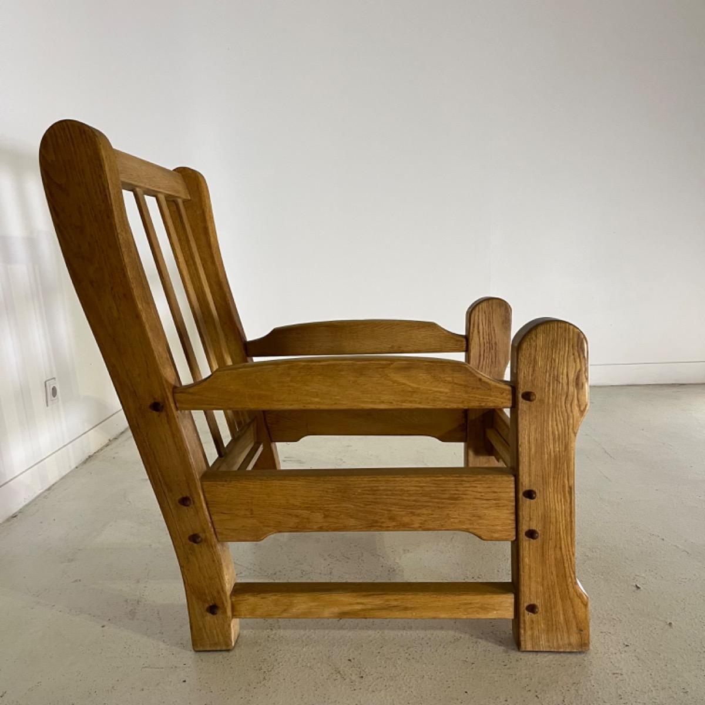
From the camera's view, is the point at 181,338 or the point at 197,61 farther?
the point at 197,61

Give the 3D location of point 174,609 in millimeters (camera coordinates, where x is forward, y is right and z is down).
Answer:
(1108, -346, 501)

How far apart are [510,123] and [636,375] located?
135 centimetres

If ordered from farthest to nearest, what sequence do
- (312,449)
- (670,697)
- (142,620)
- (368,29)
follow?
(368,29) > (312,449) > (142,620) > (670,697)

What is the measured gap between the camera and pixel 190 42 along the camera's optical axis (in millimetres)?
2586

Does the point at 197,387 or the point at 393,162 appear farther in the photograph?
the point at 393,162

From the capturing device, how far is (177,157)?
2512mm

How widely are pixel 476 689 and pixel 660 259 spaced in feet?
7.90

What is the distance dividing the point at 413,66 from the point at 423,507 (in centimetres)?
228

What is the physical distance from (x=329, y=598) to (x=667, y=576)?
717mm

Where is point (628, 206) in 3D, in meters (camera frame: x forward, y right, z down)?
(2.64, 1.28, -0.68)

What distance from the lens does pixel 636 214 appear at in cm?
265

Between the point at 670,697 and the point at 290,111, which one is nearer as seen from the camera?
the point at 670,697

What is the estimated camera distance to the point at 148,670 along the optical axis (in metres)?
0.94

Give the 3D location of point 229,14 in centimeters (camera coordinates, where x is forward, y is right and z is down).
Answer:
(258, -56, -153)

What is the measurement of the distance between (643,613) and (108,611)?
1.01m

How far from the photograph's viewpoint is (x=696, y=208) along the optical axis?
2.63m

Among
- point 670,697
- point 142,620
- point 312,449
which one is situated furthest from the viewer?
point 312,449

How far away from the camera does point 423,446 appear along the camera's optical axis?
6.57ft

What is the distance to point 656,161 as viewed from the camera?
8.53 feet

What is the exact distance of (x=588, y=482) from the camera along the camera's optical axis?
165 cm

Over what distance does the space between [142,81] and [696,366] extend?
2817mm

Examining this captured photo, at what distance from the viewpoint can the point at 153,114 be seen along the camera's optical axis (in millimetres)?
2379
